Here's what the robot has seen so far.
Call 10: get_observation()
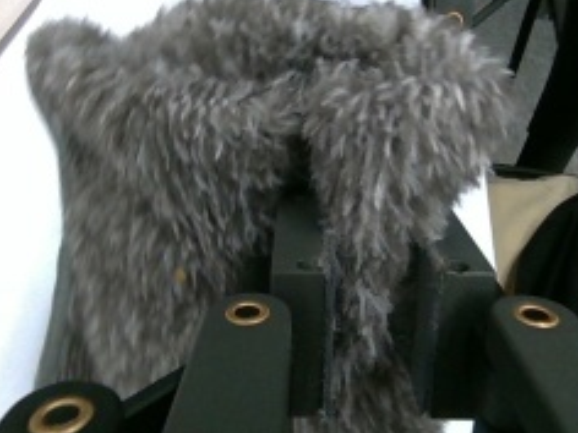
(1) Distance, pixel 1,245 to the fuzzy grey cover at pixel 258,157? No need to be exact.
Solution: roughly 19 cm
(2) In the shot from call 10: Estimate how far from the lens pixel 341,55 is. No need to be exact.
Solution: roughly 9 cm
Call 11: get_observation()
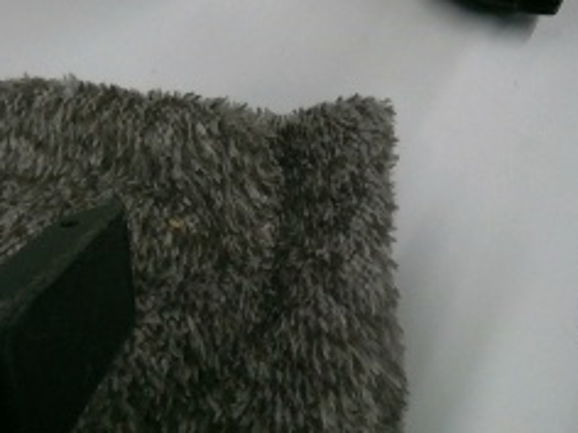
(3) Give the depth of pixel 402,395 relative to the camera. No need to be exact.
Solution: roughly 12 cm
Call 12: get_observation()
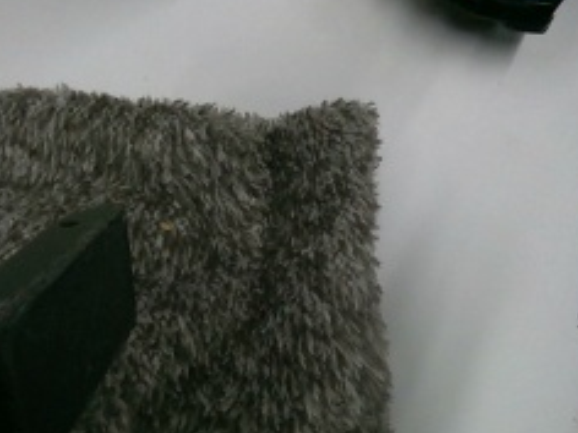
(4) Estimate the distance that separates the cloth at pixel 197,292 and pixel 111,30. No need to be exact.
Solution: roughly 12 cm
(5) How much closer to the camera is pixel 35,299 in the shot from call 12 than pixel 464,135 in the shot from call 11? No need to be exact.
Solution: 12 cm
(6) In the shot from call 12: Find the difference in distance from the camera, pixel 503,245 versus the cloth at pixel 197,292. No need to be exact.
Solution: roughly 5 cm
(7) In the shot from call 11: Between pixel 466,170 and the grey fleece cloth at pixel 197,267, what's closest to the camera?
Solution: the grey fleece cloth at pixel 197,267
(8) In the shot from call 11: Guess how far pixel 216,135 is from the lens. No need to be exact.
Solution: roughly 14 cm
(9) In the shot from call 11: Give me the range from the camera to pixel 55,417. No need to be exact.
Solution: roughly 7 cm
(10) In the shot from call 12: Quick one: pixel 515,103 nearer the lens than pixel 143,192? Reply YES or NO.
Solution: NO
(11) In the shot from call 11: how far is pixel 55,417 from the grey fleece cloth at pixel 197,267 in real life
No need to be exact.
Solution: roughly 7 cm
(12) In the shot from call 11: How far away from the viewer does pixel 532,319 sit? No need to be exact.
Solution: roughly 17 cm
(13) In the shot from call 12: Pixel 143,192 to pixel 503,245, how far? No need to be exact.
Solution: roughly 12 cm
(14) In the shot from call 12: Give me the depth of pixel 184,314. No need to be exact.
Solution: roughly 13 cm
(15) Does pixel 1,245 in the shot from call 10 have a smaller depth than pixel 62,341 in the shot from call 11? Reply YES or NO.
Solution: NO
